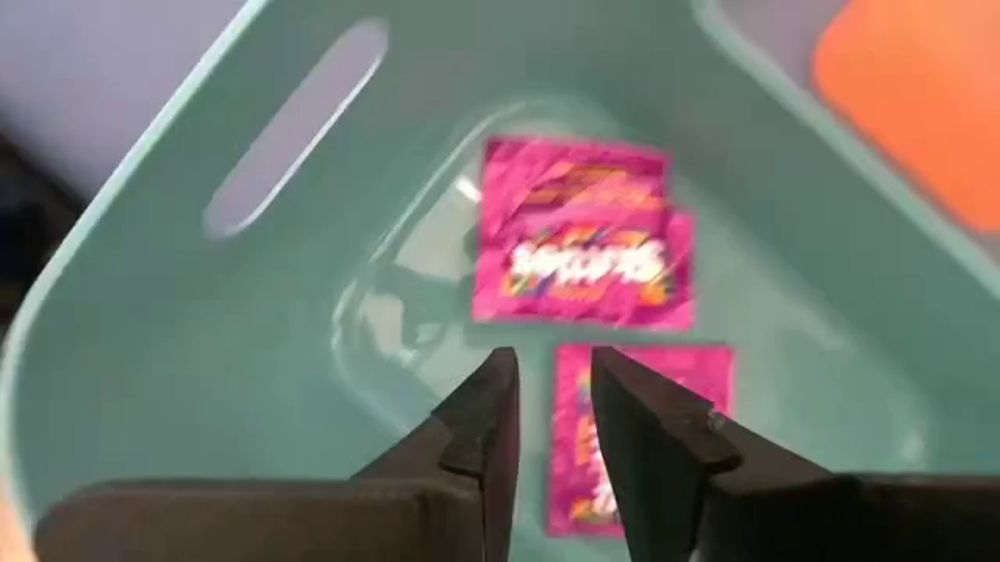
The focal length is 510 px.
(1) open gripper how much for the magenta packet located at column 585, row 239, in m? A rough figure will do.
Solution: 0.09 meters
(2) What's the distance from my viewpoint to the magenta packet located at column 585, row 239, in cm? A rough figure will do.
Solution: 21 centimeters
